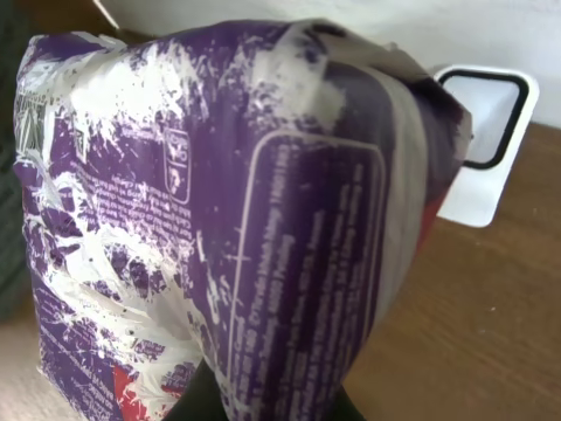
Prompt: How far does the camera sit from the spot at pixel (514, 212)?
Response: 36.4 cm

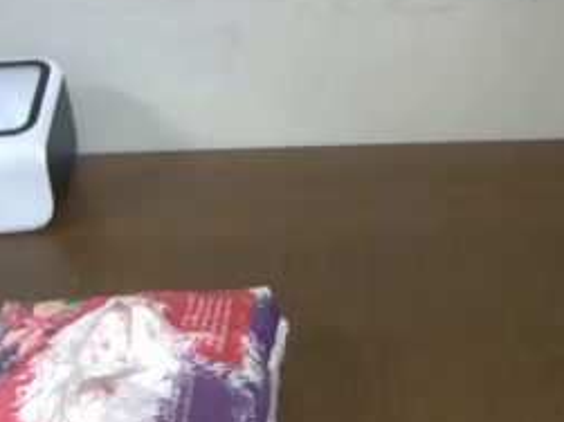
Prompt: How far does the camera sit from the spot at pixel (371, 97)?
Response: 61.1 cm

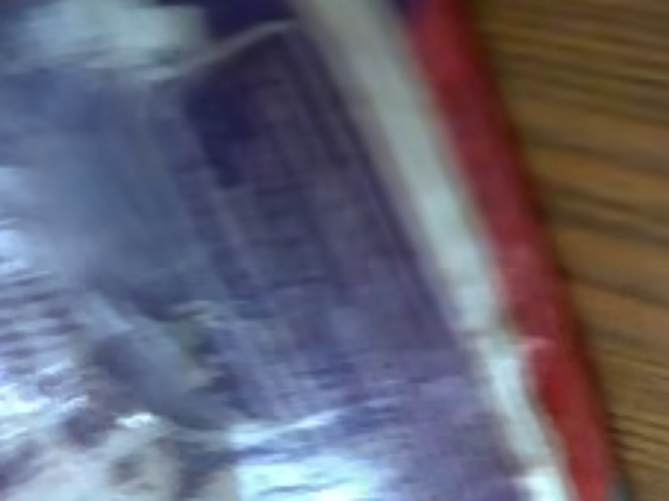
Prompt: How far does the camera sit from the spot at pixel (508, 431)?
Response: 11.7 cm

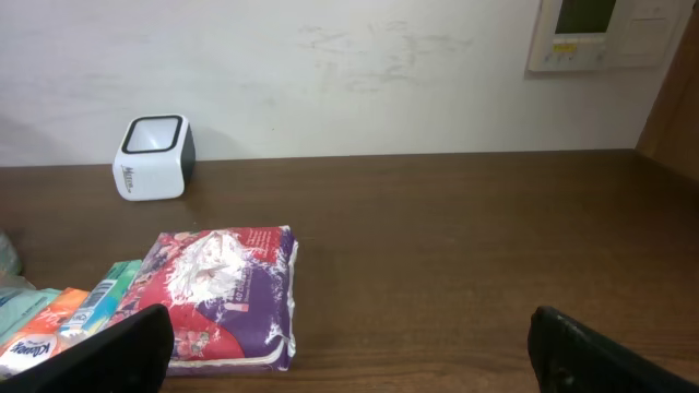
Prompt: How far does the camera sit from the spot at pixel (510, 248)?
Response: 39.7 cm

